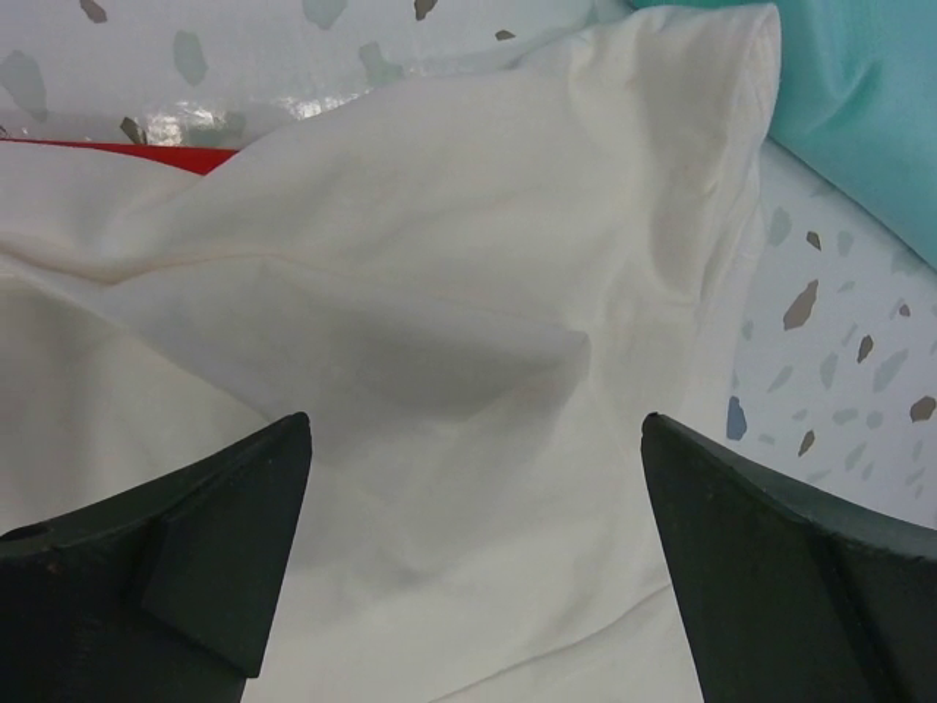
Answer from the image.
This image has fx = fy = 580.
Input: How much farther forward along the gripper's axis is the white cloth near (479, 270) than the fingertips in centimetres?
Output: 5.1
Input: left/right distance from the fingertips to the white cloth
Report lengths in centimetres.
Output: right by 0.1
